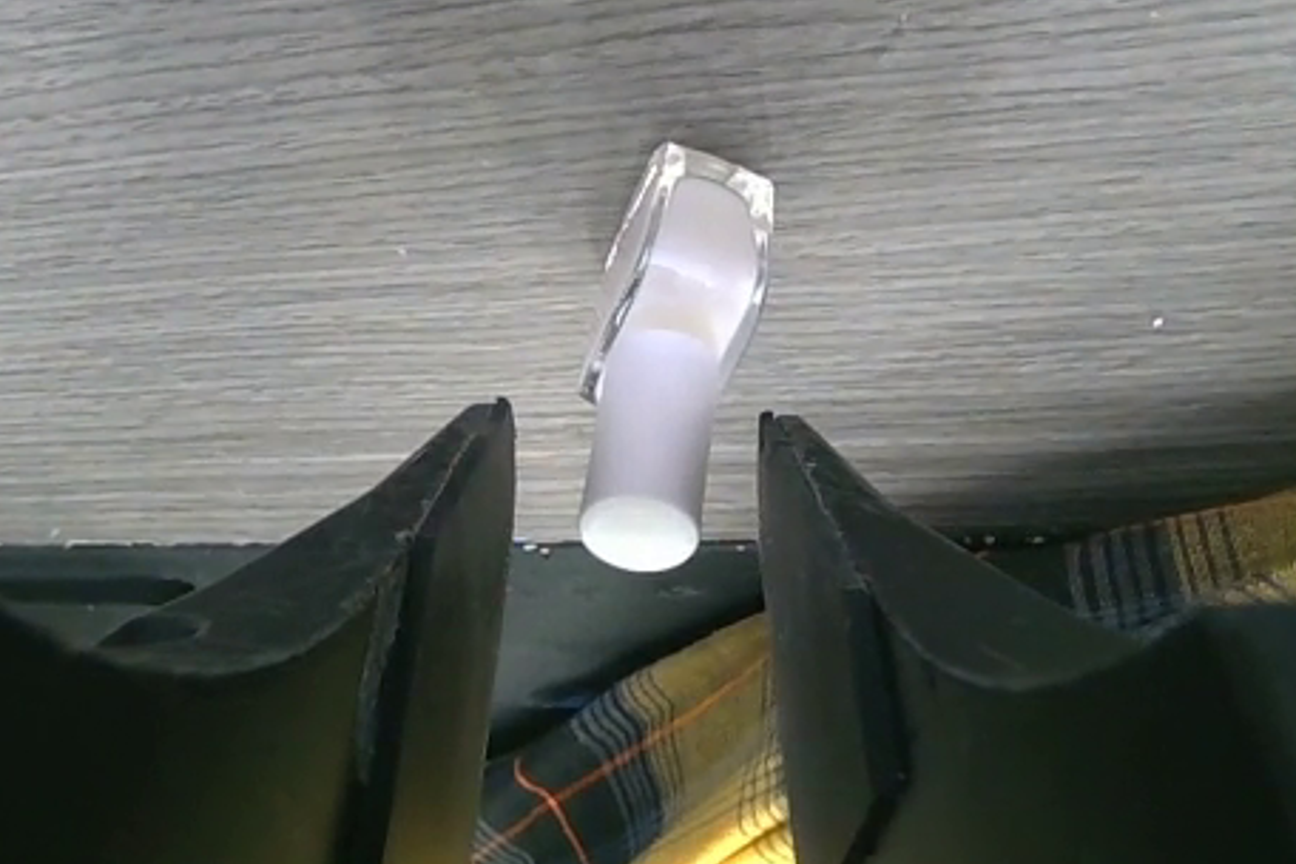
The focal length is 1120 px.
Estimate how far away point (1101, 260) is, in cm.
18.4
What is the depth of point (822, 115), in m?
0.172
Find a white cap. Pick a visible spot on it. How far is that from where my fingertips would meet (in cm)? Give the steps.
Where the fingertips would meet: at (633, 443), depth: about 14.9 cm
White cap: at (692, 251), depth: about 15.7 cm
Ahead = object depth - fingertip depth = 15.7 - 14.9 = 0.8 cm
Right of the fingertips: about 0.8 cm
Down from the fingertips: about -2.6 cm
Straight-line distance = sqrt(ahead^2 + right^2 + down^2) = sqrt(0.8^2 + 0.8^2 + (-2.6)^2) = 2.8 cm
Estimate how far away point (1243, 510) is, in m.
0.192
